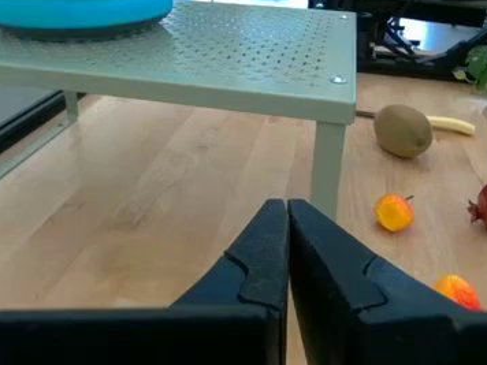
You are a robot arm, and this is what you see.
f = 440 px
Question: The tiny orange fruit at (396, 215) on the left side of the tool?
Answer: No.

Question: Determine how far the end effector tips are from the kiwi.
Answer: 38.8 cm.

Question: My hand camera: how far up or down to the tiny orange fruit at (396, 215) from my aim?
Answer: Down by 12.4 cm.

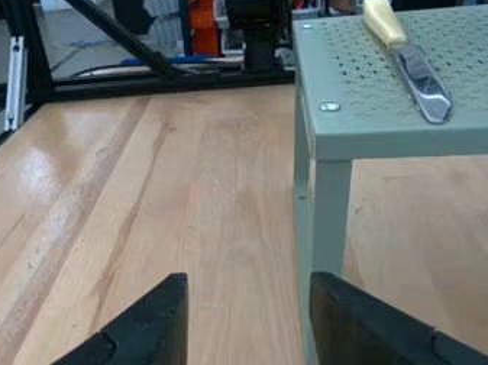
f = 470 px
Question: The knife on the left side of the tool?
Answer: No.

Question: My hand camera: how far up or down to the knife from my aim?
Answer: Up by 3.6 cm.

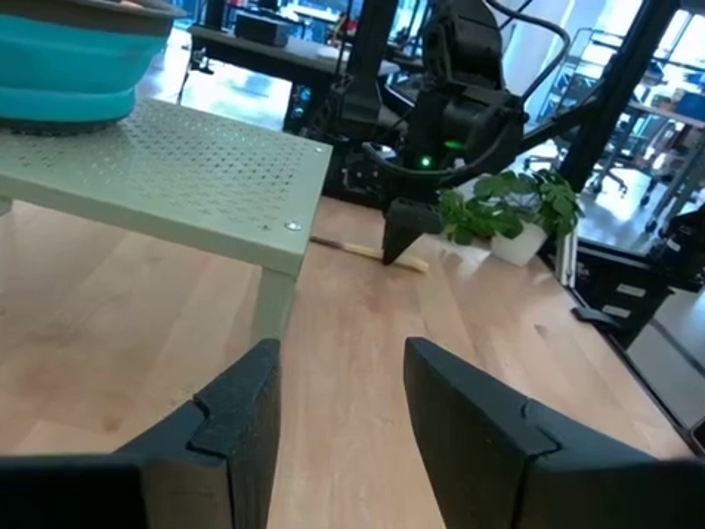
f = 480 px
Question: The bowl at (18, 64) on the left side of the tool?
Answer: Yes.

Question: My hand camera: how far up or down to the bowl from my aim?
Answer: Up by 7.2 cm.

